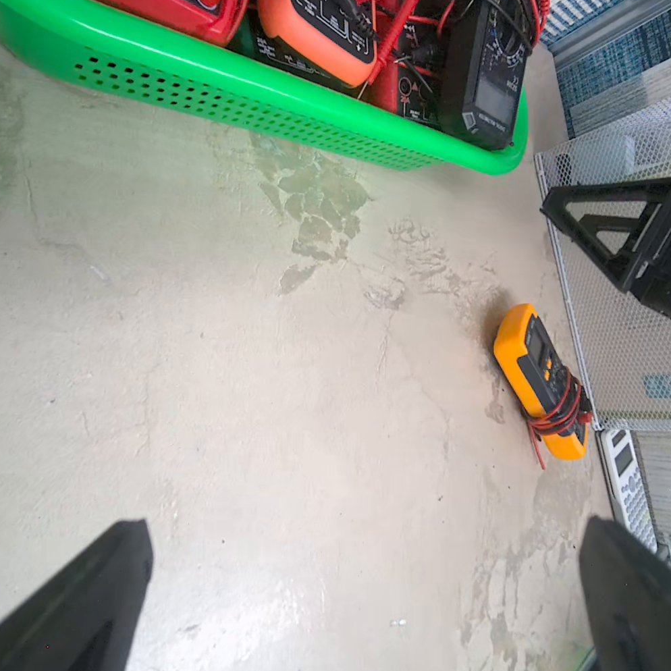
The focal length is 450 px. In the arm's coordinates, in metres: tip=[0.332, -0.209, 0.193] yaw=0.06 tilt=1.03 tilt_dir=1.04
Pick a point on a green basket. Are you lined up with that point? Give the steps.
Green basket: at (94, 46)
Spot straight below the gripper: (124, 490)
Gap right in the picture ≈ -0.058 m
Gap up in the picture ≈ 0.143 m
Picture right, in the arm's axes = (cos(yaw), sin(yaw)) = (cos(0.06), sin(0.06)) = (0.998, 0.060)
Picture up, in the arm's axes = (-sin(yaw), cos(yaw)) = (-0.060, 0.998)
Move = gap right · picture right + gap up · picture up = -0.058 · (0.998, 0.060) + 0.143 · (-0.060, 0.998) = (-0.066, 0.139) m
New position = tip + move = (0.332, -0.209) + (-0.066, 0.139) = (0.266, -0.070) m
Distance to move = √((-0.066)² + 0.139²) = 0.154 m
Lined up (within 0.02 m)? 0.154 ≥ 0.02, so no
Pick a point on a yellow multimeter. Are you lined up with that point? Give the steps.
Yellow multimeter: at (526, 355)
Spot straight below the gripper: (124, 490)
Gap right in the picture ≈ 0.308 m
Gap up in the picture ≈ 0.091 m
Picture right, in the arm's axes = (cos(yaw), sin(yaw)) = (cos(0.06), sin(0.06)) = (0.998, 0.060)
Picture up, in the arm's axes = (-sin(yaw), cos(yaw)) = (-0.060, 0.998)
Move = gap right · picture right + gap up · picture up = 0.308 · (0.998, 0.060) + 0.091 · (-0.060, 0.998) = (0.302, 0.109) m
New position = tip + move = (0.332, -0.209) + (0.302, 0.109) = (0.634, -0.100) m
Distance to move = √(0.302² + 0.109²) = 0.321 m
Lined up (within 0.02 m)? 0.321 ≥ 0.02, so no
